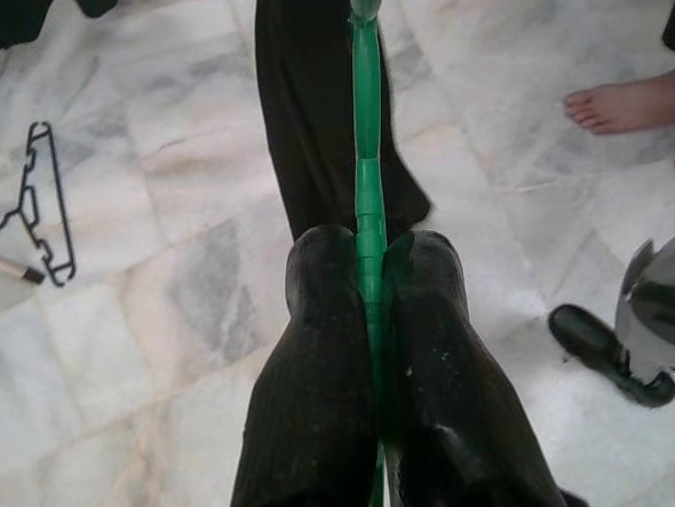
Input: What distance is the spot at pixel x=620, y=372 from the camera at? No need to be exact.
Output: About 65 cm.
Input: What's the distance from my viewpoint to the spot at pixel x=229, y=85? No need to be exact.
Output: About 89 cm.
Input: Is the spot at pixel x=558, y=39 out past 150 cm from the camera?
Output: No.
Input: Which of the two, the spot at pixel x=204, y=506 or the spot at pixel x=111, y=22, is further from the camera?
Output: The spot at pixel x=111, y=22.
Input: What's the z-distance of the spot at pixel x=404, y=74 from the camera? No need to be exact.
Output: About 86 cm.
